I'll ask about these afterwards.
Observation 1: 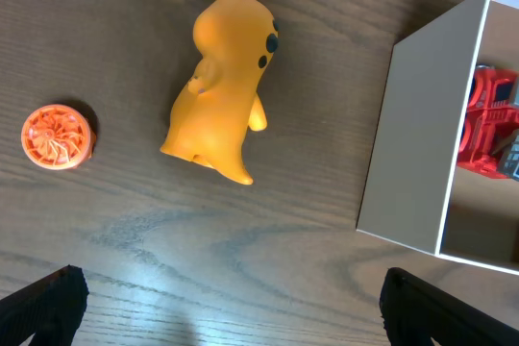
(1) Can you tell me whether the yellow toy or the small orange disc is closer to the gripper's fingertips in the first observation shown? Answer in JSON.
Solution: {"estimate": "yellow toy"}
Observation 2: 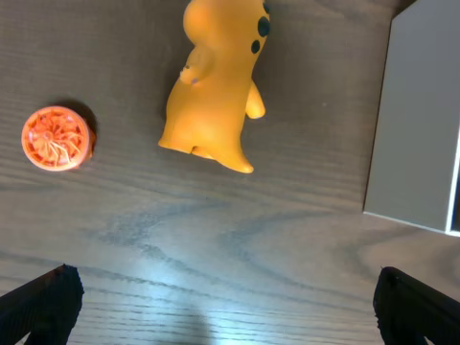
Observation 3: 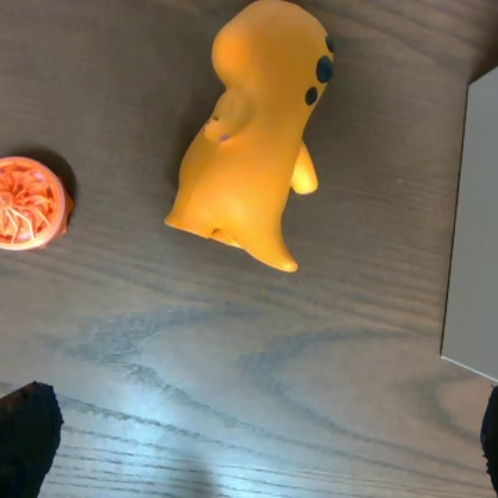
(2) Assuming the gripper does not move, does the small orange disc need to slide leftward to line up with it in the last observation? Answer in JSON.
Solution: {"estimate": false}
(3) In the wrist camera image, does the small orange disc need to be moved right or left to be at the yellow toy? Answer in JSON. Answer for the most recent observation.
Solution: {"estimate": "right"}
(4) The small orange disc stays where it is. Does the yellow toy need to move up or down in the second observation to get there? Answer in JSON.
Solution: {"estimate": "down"}
